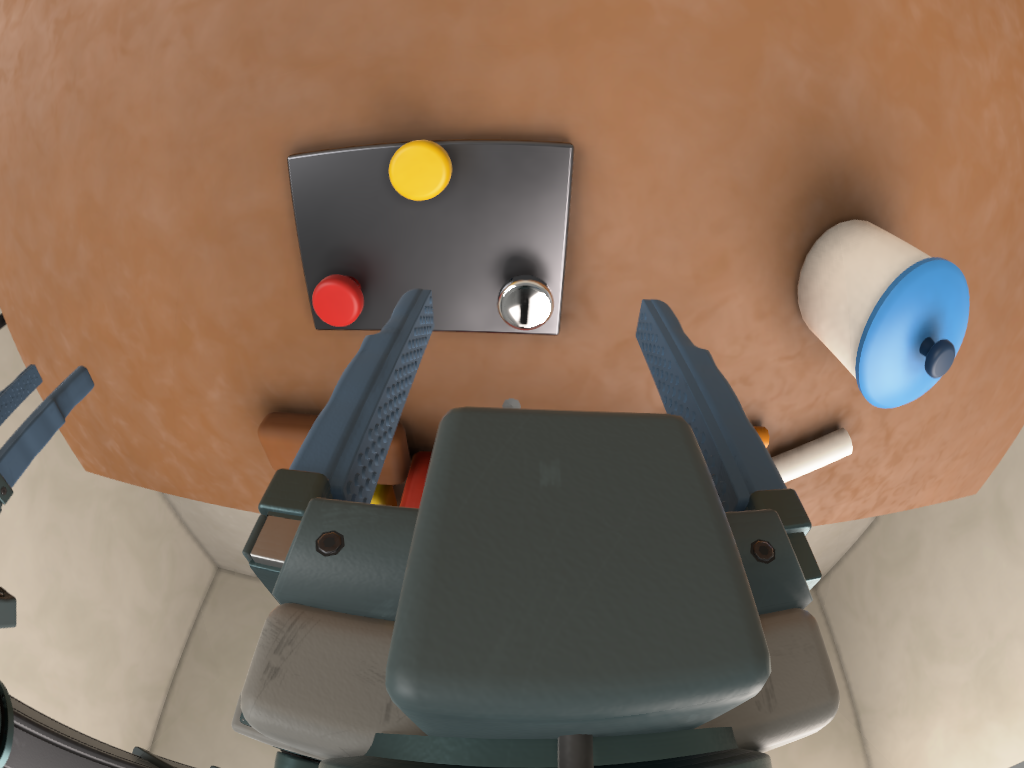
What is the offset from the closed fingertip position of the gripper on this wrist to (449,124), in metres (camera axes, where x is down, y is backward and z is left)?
(-0.127, -0.058, 0.047)

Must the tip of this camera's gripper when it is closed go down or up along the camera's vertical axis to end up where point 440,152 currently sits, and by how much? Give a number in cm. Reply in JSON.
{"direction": "up", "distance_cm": 9.3}

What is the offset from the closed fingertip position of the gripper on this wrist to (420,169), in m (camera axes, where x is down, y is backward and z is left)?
(-0.085, -0.039, 0.058)

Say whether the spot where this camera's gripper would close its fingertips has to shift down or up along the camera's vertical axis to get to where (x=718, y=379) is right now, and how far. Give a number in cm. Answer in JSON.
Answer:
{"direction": "down", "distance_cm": 2.7}

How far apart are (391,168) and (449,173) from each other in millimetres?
32

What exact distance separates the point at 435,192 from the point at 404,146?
31 millimetres

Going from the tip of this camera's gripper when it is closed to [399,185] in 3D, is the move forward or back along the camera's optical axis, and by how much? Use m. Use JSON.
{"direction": "forward", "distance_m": 0.044}

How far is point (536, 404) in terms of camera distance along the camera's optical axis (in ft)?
1.133

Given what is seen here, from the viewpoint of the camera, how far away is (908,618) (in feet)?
4.425

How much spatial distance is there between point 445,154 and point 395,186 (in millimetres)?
32

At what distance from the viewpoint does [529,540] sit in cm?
3.6

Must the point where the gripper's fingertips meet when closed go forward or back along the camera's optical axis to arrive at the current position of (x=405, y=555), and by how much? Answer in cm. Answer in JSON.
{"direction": "back", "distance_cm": 10.9}

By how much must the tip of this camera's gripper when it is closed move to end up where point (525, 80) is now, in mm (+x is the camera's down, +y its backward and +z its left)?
(-148, -41, 2)

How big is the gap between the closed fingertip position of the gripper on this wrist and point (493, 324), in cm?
12.7

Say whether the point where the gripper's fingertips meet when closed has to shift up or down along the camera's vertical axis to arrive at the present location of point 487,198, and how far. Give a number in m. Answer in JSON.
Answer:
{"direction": "up", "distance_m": 0.082}

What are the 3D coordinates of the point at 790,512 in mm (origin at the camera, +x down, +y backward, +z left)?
(26, -73, -57)

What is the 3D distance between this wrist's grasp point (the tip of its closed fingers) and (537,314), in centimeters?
9.0

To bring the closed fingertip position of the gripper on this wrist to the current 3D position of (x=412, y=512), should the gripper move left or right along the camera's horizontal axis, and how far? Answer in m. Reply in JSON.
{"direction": "left", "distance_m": 0.025}

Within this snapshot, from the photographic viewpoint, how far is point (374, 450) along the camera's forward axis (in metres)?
0.099

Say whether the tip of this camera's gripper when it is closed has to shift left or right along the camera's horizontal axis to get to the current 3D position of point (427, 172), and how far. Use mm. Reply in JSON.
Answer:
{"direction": "left", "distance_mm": 54}
